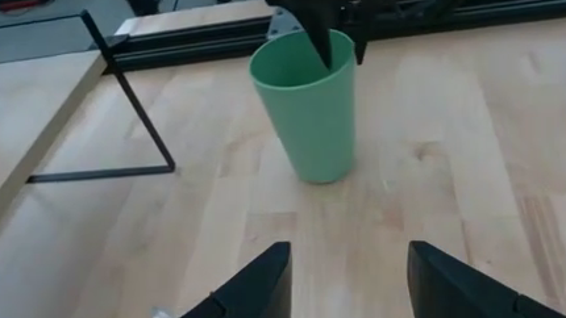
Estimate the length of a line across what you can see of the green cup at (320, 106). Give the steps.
Real size ≈ 7.2 cm
Edge pixels: (265, 106), (354, 106)
Size in the image = 354 − 265 = 89 px
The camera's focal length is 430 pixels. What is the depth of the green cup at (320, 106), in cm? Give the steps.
Distance from the camera = focal length × real size ÷ size in the image = 430 × 7.2 ÷ 89 = 34.8 cm
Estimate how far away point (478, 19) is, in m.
0.534
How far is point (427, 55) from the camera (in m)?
0.519
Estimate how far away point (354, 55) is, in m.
0.324
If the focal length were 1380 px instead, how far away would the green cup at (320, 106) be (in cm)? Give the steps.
Distance from the camera = focal length × real size ÷ size in the image = 1380 × 7.2 ÷ 89 = 111.6 cm
